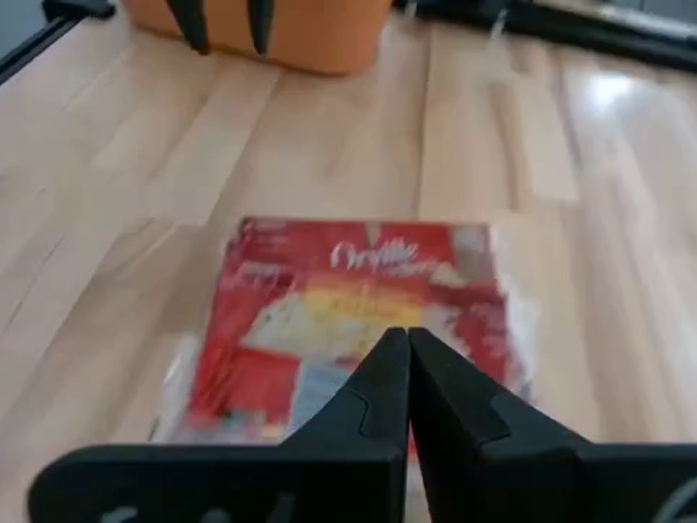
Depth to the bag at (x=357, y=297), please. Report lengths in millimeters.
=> 253mm.
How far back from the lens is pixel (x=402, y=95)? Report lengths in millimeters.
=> 441mm.
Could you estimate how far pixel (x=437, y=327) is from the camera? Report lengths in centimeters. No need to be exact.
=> 25cm.
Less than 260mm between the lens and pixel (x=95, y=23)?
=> No.
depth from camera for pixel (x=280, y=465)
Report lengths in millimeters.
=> 34mm.
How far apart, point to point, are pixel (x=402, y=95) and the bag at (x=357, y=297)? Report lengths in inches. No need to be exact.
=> 10in.
